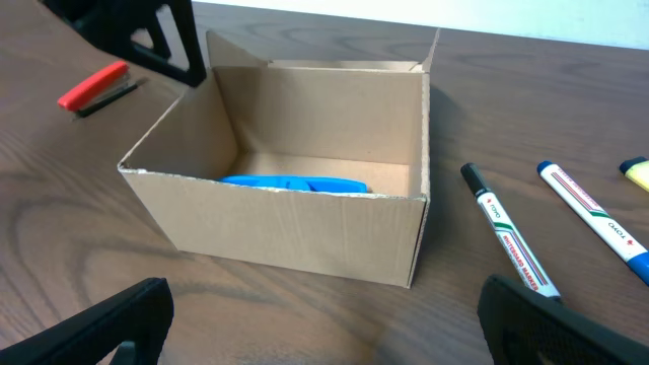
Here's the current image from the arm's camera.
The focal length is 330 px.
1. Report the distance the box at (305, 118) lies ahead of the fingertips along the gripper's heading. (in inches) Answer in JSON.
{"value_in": 9}
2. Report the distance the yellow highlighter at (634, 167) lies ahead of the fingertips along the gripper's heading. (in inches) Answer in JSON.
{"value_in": 8}
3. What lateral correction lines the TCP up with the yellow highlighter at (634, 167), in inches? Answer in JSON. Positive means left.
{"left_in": -11}
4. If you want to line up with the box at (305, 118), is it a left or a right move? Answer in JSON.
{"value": "left"}
